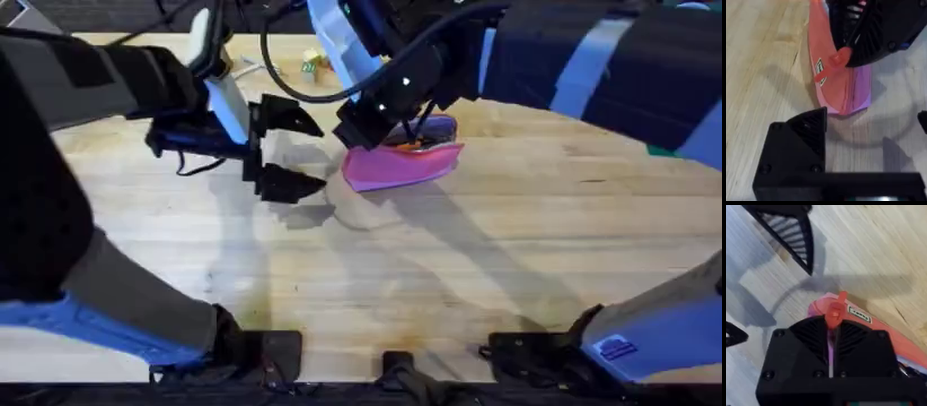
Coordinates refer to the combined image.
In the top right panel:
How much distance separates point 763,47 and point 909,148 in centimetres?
29.1

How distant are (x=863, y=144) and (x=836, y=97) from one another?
82 millimetres

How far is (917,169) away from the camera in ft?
0.91

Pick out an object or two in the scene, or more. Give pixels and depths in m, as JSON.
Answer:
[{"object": "bag", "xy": [840, 83], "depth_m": 0.246}]

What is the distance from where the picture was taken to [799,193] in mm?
98

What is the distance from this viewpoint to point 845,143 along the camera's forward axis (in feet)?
0.94

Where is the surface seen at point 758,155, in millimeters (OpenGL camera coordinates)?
(-91, -73, -269)

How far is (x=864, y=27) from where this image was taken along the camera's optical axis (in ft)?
0.60

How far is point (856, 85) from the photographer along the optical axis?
0.813 ft

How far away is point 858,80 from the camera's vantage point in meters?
0.25

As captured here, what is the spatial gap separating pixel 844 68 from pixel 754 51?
0.20 m

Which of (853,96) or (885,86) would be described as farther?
(885,86)

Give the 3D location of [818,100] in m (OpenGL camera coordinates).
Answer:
(-0.011, 0.000, -0.298)

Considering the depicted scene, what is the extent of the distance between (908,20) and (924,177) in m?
0.22

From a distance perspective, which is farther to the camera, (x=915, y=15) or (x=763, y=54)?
(x=763, y=54)

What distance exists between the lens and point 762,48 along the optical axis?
0.36 metres

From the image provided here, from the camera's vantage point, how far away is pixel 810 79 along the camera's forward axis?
0.34 metres

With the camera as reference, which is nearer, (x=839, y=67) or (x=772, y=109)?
(x=839, y=67)
